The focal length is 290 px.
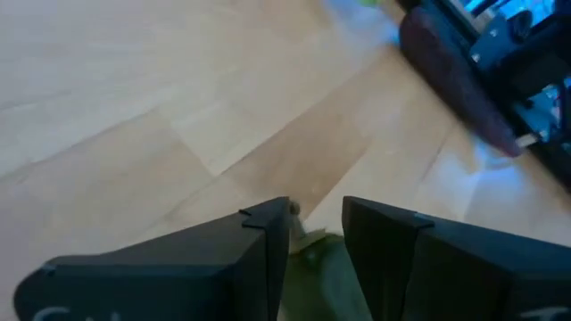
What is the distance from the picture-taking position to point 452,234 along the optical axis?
0.06 meters

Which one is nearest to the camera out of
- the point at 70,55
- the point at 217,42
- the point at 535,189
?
the point at 70,55

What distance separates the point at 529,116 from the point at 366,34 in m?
0.20

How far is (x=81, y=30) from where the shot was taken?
0.15m

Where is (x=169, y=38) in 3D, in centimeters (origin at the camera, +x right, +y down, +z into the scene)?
(-7.0, -7.3, 17.0)

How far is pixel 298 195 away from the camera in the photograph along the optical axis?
0.548 feet

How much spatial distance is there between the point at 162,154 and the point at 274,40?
4.89 inches

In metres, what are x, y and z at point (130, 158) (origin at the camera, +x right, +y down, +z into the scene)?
(-0.072, -0.002, 0.132)

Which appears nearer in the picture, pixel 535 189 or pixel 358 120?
pixel 358 120

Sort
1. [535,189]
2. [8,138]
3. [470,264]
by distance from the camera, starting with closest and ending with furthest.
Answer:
1. [470,264]
2. [8,138]
3. [535,189]

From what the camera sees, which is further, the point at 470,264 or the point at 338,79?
the point at 338,79

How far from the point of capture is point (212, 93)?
0.17 m

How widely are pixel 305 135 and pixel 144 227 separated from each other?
10.8 cm

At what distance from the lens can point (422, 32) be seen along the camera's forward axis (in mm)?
269

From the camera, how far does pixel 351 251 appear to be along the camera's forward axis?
3.99 inches

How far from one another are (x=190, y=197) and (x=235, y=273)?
0.336ft

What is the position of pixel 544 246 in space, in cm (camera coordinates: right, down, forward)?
(4.8, 1.6, 5.4)

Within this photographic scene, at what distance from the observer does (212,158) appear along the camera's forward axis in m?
0.15

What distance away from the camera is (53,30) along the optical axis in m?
0.14

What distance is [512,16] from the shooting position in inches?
12.92

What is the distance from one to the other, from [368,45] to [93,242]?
0.27m

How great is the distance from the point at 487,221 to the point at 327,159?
164mm

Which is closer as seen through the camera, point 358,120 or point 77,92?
point 77,92
